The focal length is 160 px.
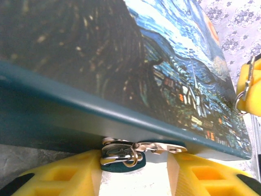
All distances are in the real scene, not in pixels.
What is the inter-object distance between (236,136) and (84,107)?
9.0cm

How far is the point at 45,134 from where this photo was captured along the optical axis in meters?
0.06

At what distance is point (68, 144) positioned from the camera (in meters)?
0.08

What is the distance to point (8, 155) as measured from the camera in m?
0.08

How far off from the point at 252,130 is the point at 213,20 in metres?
0.37

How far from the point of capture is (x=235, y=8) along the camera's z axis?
485 mm

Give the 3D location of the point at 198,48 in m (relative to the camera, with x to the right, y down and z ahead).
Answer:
(0.043, -0.032, 0.103)

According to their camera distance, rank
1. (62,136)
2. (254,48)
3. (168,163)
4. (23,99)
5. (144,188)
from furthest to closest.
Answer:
(254,48) → (144,188) → (168,163) → (62,136) → (23,99)

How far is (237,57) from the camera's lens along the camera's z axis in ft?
1.77

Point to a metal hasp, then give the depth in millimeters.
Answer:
(163, 147), 68 millimeters

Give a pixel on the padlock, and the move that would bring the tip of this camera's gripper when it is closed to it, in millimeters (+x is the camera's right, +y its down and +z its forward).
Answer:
(118, 158), offset (-8, -8, -21)

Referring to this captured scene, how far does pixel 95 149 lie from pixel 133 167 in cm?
2.2

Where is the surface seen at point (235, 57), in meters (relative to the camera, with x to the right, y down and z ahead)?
(0.354, -0.141, 0.542)

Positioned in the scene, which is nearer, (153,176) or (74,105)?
(74,105)

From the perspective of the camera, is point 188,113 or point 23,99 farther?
point 188,113

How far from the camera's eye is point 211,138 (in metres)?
0.07

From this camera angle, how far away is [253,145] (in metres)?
0.42

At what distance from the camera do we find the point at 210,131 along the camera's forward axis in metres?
0.07

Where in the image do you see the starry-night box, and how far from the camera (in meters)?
[122,61], 0.053 meters

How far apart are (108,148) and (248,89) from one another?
0.278 ft
